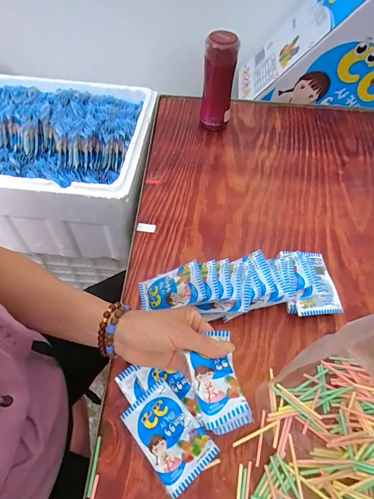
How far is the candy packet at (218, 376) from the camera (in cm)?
30.8
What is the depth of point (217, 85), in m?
0.619
